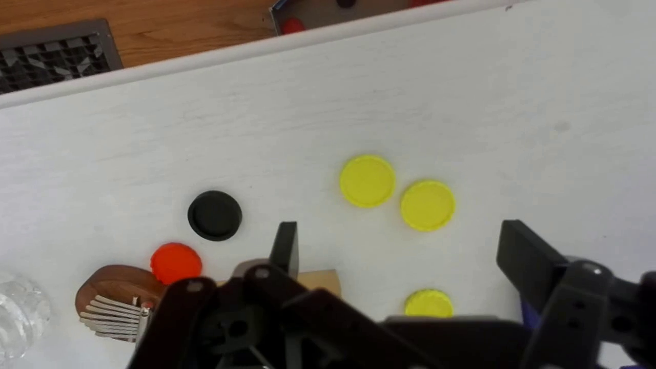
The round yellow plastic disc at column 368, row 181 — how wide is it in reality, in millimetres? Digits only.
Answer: 32
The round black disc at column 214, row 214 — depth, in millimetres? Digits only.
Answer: 227
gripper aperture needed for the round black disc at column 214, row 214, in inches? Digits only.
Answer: 1.2
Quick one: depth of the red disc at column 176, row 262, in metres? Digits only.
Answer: 0.242
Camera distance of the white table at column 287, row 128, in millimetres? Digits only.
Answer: 207
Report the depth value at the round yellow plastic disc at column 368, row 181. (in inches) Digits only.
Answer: 8.4
